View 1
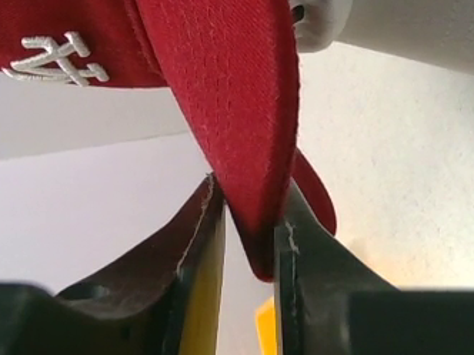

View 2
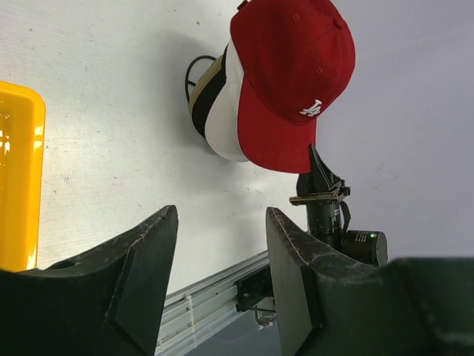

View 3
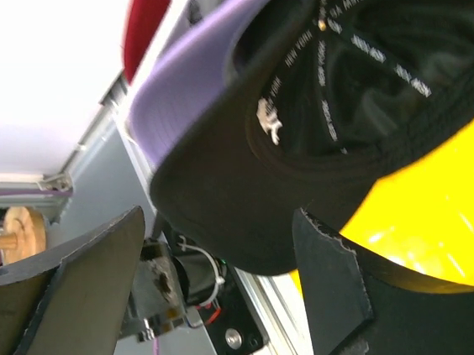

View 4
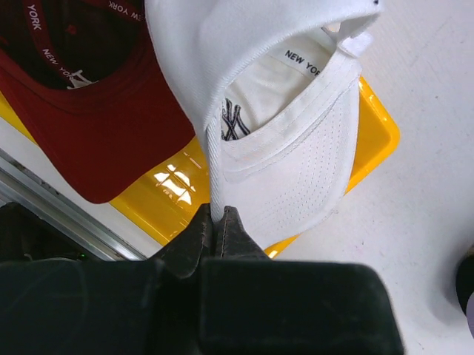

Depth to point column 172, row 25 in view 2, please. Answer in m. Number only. 0.500
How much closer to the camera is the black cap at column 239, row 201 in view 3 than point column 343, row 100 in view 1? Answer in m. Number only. 0.220
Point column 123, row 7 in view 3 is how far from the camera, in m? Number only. 0.404
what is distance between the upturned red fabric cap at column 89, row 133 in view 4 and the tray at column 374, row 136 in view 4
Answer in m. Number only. 0.268
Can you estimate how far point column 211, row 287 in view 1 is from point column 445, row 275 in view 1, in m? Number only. 0.268
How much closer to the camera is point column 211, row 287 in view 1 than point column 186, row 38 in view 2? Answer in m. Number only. 0.416
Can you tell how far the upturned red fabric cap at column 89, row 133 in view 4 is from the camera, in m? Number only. 0.230
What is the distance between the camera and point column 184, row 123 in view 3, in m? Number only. 0.202
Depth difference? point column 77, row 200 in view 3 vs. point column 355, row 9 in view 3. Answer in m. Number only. 0.289
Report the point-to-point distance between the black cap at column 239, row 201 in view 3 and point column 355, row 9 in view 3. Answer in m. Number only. 0.191
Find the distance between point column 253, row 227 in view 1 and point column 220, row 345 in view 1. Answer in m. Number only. 0.824
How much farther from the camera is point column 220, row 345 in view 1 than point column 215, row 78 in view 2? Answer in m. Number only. 0.462
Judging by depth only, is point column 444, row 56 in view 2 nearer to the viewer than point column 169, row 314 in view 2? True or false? False
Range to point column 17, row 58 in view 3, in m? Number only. 0.391
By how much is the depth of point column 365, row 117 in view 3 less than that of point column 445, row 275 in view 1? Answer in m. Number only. 0.058
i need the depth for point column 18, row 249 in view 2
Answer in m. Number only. 0.285
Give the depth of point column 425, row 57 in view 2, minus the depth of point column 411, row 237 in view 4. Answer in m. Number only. 0.284
